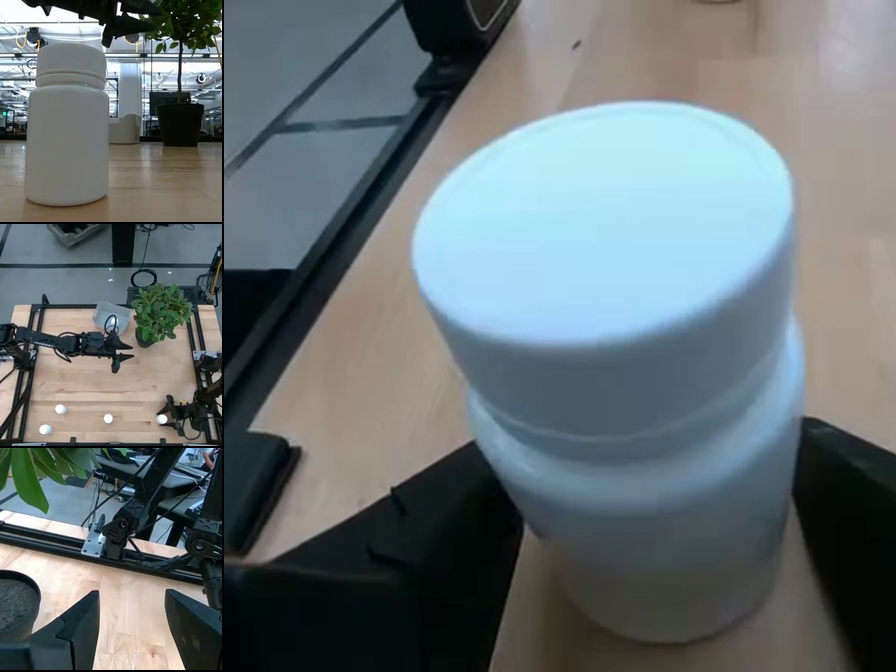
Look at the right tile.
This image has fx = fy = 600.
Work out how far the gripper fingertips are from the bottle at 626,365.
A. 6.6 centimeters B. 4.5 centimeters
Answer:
A
